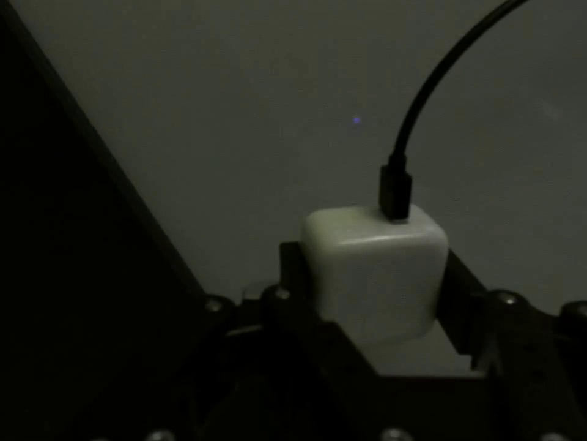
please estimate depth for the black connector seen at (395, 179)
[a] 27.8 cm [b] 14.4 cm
[b]
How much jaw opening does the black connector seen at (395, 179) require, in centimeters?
1.0 cm
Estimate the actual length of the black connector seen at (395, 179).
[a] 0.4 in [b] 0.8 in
[b]
